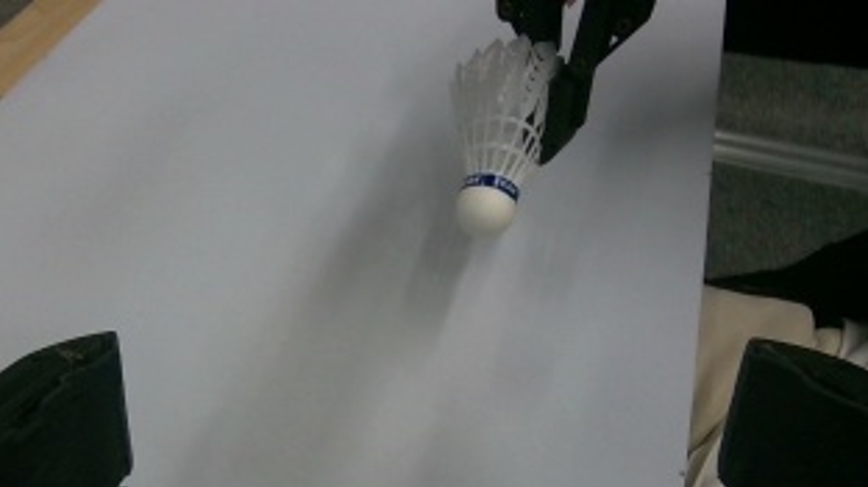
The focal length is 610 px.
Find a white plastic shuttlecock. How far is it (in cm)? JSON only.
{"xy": [504, 76], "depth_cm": 26.0}
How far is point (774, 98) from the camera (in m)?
1.31
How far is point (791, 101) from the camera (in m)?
1.30
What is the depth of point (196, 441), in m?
0.29
